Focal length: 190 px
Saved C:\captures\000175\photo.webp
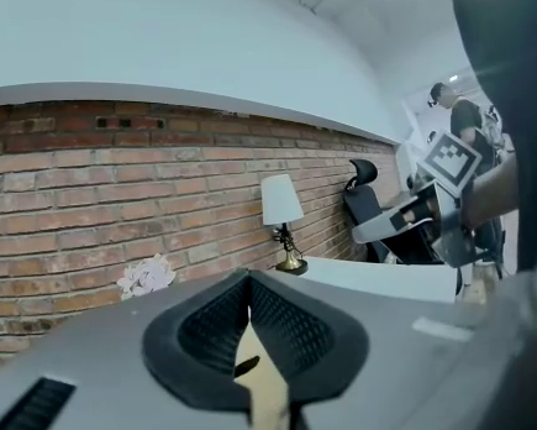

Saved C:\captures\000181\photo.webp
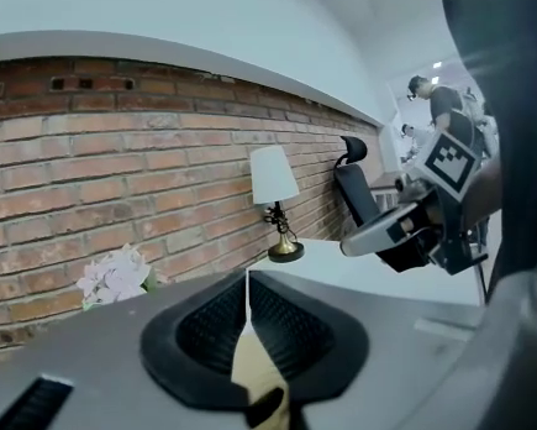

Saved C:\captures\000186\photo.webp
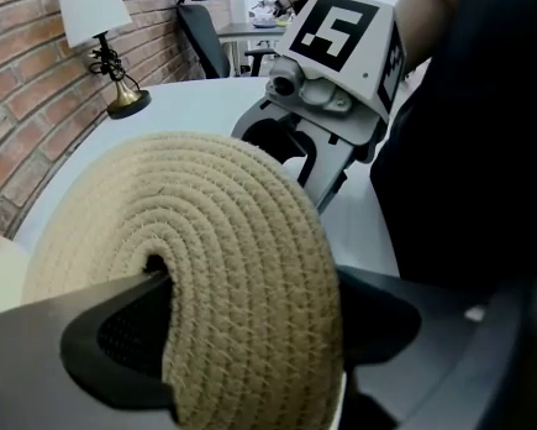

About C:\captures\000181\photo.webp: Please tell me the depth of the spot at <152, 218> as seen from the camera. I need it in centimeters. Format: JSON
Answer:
{"estimate_cm": 43.2}
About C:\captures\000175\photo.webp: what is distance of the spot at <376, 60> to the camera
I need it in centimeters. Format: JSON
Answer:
{"estimate_cm": 196.8}
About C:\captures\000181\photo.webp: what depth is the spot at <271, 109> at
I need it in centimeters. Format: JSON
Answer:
{"estimate_cm": 75.9}
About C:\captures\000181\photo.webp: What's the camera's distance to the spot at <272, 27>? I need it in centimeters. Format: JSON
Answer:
{"estimate_cm": 57.3}
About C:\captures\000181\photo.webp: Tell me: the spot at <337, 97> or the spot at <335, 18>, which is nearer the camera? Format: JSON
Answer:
{"estimate": "spot at <337, 97>"}
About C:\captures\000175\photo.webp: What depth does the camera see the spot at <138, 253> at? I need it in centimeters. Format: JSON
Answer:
{"estimate_cm": 48.5}
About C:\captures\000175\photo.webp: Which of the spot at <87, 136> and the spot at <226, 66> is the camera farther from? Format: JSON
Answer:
{"estimate": "spot at <226, 66>"}
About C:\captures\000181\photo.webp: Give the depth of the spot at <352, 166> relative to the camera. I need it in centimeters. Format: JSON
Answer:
{"estimate_cm": 122.0}
